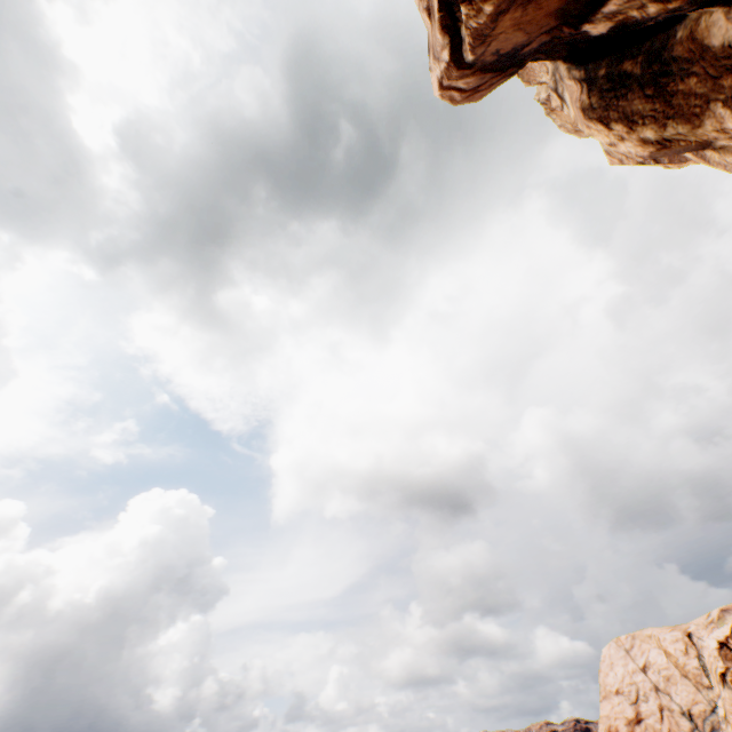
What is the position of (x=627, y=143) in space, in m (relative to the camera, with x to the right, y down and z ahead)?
(4.54, -3.86, 6.35)

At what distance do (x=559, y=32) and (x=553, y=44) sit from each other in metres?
0.47

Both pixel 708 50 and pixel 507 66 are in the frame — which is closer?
pixel 708 50

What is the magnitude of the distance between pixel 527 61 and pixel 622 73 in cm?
165

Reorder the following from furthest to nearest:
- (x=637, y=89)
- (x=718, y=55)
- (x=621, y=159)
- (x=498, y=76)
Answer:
(x=621, y=159), (x=498, y=76), (x=637, y=89), (x=718, y=55)

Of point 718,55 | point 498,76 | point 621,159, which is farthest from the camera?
point 621,159

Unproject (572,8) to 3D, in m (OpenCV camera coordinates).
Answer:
(2.91, -5.04, 5.16)

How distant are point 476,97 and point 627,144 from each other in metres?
3.18

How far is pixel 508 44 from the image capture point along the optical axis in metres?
5.88

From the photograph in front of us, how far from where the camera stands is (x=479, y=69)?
652 centimetres

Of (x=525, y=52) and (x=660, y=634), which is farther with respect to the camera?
(x=660, y=634)

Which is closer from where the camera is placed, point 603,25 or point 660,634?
point 603,25

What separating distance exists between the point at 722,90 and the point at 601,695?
112 metres

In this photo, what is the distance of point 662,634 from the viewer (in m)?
71.8

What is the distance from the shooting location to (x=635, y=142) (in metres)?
6.20

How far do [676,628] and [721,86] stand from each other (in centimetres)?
10350

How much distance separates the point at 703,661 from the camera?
210ft

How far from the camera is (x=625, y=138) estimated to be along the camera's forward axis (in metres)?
6.32

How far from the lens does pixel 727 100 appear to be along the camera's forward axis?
4922 mm

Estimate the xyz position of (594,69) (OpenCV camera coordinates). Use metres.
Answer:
(4.01, -5.22, 6.43)

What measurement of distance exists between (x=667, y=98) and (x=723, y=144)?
1.06m

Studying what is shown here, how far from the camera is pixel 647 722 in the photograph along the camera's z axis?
2697 inches

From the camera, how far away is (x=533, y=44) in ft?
19.8
